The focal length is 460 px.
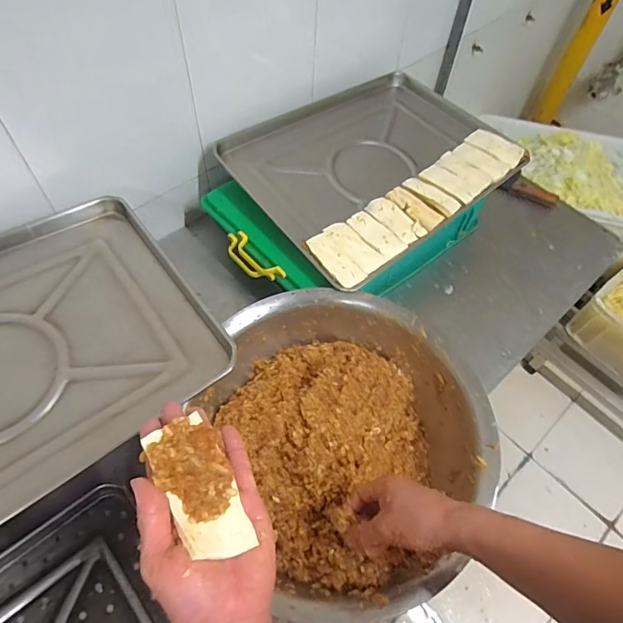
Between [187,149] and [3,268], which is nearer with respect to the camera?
[3,268]

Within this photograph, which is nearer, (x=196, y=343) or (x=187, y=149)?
(x=196, y=343)

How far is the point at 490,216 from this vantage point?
1090 millimetres

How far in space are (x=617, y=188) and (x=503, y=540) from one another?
1.75 metres

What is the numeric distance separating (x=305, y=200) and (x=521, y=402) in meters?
1.21

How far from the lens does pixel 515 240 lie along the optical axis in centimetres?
106.0

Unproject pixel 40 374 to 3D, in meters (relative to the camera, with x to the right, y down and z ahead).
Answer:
(-0.372, 0.087, 0.630)

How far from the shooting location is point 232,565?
14.59 inches

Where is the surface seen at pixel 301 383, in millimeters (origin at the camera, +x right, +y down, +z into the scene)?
(-17, 124, 785)

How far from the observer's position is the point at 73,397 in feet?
2.01

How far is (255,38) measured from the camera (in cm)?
98.2

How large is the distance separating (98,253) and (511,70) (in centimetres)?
164.1

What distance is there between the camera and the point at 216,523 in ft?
1.23

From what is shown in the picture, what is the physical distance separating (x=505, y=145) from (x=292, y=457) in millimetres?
793

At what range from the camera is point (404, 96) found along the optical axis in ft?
3.65

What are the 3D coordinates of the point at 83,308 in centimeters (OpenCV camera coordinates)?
(-34.4, -0.4, 69.1)

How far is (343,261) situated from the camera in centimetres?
81.4

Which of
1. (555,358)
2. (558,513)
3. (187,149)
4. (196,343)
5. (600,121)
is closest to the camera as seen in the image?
(196,343)

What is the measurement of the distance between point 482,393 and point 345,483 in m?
0.25

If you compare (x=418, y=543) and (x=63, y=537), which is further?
(x=63, y=537)

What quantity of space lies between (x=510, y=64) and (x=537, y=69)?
0.21 metres

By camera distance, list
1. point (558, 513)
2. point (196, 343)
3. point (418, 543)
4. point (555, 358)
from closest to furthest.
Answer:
point (418, 543)
point (196, 343)
point (558, 513)
point (555, 358)

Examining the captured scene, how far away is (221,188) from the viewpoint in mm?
897
